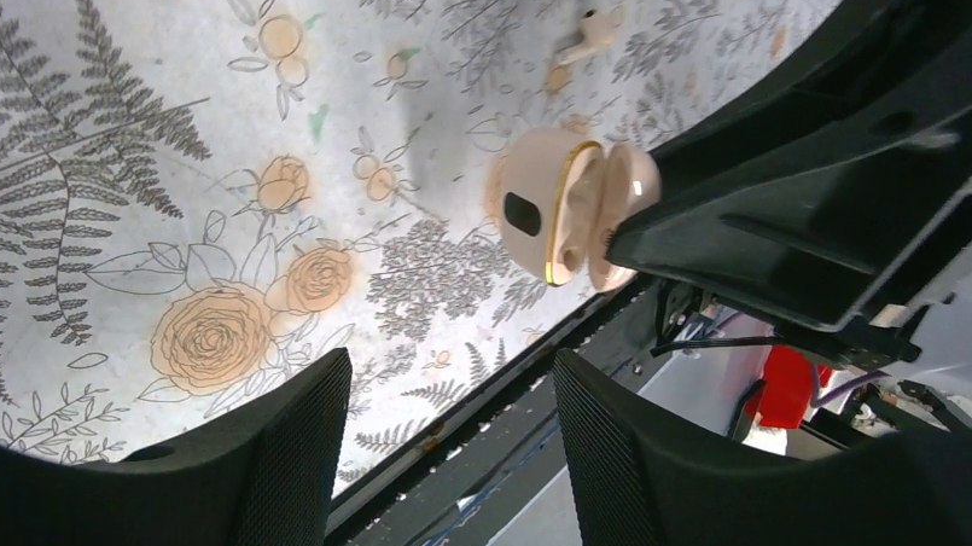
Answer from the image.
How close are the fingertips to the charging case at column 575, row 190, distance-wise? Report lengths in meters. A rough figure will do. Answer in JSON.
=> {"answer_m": 0.06}
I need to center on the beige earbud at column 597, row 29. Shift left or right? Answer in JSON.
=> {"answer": "right"}
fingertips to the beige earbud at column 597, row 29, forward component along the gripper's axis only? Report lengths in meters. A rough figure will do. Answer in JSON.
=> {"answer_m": 0.16}
